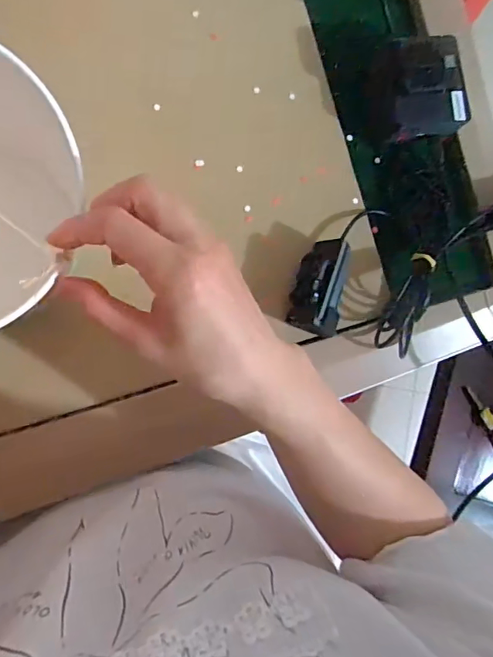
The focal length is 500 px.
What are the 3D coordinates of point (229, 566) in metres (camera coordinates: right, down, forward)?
(-0.010, 0.139, 0.292)

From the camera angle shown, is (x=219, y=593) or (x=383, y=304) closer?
(x=219, y=593)

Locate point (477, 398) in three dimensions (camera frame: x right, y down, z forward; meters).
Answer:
(0.366, 0.111, 0.794)

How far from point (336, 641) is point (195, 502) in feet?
0.515

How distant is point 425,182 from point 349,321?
0.141 meters

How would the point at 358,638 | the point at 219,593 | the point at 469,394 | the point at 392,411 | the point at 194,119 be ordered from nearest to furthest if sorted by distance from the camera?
the point at 358,638
the point at 219,593
the point at 194,119
the point at 469,394
the point at 392,411

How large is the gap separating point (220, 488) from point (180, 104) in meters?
0.312

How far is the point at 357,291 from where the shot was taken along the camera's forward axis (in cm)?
43.4

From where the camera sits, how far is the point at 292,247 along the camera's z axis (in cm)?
42.5

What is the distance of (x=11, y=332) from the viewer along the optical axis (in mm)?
370

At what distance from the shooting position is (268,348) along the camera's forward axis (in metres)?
0.264

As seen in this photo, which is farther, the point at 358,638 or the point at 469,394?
the point at 469,394

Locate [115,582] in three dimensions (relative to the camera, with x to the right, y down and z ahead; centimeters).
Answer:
(-8.0, 15.5, 30.6)

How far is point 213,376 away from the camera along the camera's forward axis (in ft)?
0.815

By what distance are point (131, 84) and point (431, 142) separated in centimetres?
26.0

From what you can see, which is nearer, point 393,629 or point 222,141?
point 393,629

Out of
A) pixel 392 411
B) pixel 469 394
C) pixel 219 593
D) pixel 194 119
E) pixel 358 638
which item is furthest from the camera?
pixel 392 411

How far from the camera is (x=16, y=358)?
373 millimetres

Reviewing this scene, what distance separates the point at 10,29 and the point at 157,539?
1.310ft

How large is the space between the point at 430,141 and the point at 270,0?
0.606ft

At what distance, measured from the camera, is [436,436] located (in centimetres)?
81.4

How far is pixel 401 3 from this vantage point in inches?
17.06

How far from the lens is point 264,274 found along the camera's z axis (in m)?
0.418
